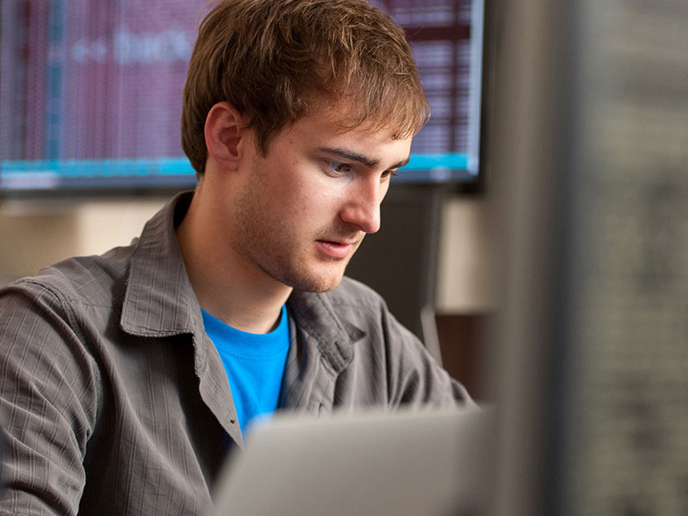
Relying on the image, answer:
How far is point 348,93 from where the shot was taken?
1.14 metres

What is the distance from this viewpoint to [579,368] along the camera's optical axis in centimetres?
26

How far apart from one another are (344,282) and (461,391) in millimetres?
206

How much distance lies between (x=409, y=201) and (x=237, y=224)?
37cm

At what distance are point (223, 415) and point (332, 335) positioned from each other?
0.22 meters

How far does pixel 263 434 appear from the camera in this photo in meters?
0.47

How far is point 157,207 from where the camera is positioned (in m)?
1.92

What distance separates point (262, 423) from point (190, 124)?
86 cm

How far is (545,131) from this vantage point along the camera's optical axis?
0.87 ft

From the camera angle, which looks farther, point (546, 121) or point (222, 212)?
point (222, 212)

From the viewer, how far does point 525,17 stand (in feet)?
0.89

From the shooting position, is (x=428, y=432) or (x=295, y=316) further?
(x=295, y=316)

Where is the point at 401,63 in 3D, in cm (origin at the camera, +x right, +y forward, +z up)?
(7, 118, 22)

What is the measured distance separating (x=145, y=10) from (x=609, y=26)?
5.73ft

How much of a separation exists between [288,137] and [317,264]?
146 mm

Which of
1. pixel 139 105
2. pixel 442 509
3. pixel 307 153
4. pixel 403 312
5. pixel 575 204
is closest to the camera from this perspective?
pixel 575 204

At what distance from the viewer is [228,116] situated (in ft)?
3.97

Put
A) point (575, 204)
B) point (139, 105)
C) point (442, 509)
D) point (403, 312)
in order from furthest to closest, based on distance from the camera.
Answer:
point (139, 105) → point (403, 312) → point (442, 509) → point (575, 204)

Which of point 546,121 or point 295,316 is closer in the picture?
point 546,121

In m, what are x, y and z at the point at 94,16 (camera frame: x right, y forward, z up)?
(-0.46, 1.97, 0.45)

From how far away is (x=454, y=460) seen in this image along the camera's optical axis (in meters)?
0.48

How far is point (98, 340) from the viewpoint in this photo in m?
0.97

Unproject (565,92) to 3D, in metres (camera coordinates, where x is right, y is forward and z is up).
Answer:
(0.06, 0.26, 0.04)
